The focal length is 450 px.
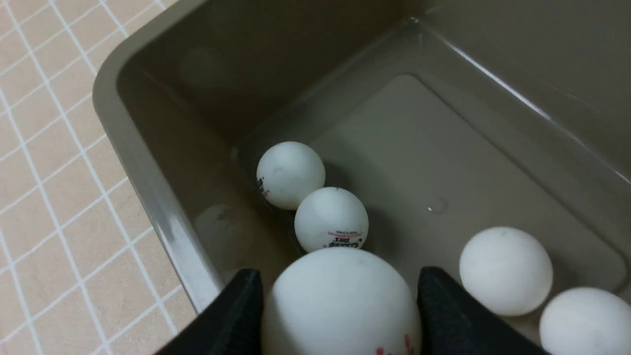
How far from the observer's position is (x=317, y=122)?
0.29 meters

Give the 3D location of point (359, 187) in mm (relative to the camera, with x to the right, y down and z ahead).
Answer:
(20, 1, 265)

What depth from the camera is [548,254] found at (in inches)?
8.81

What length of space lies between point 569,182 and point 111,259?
0.28m

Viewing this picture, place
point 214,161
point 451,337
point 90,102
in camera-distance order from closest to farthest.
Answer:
point 451,337
point 214,161
point 90,102

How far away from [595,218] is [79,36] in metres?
0.42

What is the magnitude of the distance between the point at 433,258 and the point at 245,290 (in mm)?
156

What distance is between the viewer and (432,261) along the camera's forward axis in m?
0.24

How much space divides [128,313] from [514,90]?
10.48 inches

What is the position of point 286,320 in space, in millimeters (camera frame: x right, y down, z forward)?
(-8, 29, 97)

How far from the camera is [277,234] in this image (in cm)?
26.0

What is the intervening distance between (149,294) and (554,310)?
220mm

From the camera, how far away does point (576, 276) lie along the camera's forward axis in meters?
0.22

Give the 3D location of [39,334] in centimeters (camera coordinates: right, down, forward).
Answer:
(-17.8, 9.3, 27.9)

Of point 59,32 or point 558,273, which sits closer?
point 558,273

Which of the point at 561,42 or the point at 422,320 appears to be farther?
the point at 561,42

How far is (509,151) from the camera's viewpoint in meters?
0.25

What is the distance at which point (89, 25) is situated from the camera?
0.40 m

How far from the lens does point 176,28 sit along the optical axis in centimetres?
24.1

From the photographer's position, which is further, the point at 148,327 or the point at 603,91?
the point at 148,327

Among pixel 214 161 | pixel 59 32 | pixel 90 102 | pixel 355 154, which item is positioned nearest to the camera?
pixel 214 161

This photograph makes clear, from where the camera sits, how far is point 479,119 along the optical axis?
265mm

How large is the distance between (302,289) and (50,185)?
0.993 feet
